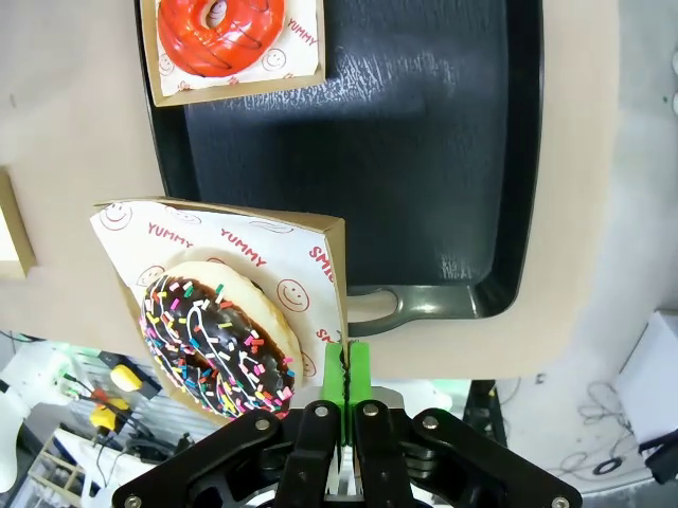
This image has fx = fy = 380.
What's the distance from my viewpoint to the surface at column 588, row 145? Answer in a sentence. From where the picture was taken, the surface at column 588, row 145 is about 25.3 cm away.
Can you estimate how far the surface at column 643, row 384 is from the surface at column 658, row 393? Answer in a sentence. The real-world distance between the surface at column 658, row 393 and the surface at column 643, row 384 is approximately 12.6 cm.
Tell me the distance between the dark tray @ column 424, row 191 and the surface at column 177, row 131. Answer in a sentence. Measured in 3D, the distance from the dark tray @ column 424, row 191 to the surface at column 177, row 131 is 20.4 cm.
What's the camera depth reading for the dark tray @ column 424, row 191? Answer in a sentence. The dark tray @ column 424, row 191 appears at a camera distance of 29.2 cm.
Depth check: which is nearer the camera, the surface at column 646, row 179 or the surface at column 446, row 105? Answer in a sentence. The nearer to the camera, of the surface at column 646, row 179 and the surface at column 446, row 105, is the surface at column 446, row 105.
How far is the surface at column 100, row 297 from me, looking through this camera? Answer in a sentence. The surface at column 100, row 297 is at a depth of 41.0 cm.
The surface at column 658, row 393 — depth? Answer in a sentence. Looking through the camera, the surface at column 658, row 393 is about 115.1 cm away.
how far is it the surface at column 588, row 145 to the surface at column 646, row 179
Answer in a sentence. The surface at column 588, row 145 and the surface at column 646, row 179 sit about 116.5 cm from each other.
